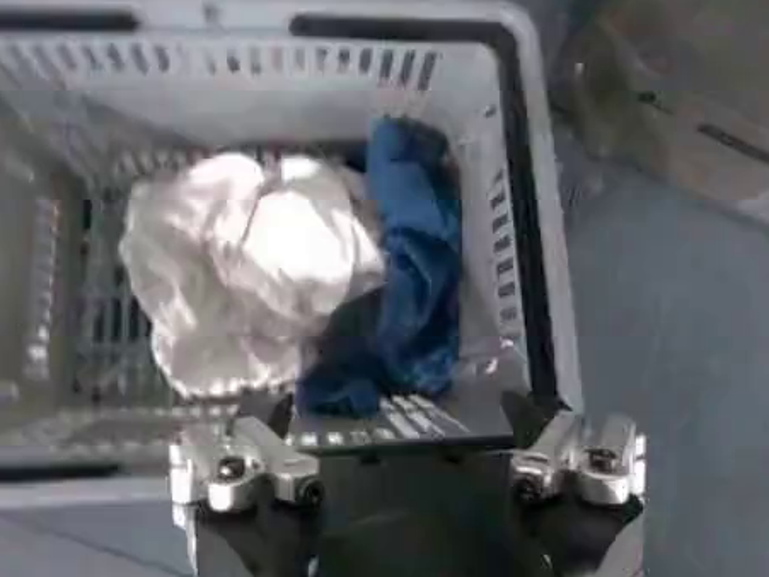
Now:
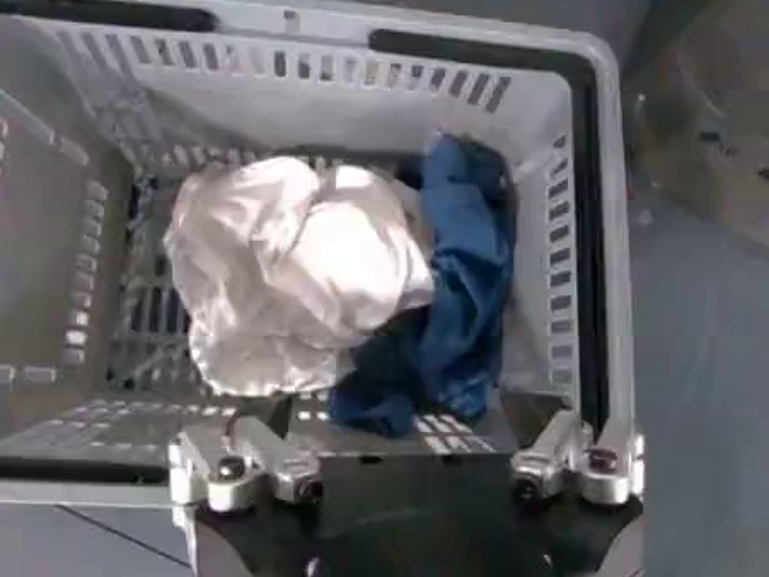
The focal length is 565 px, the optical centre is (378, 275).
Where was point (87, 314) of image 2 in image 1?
[48, 329]
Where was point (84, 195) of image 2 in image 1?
[34, 212]
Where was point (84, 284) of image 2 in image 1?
[42, 300]
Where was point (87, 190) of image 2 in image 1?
[37, 207]
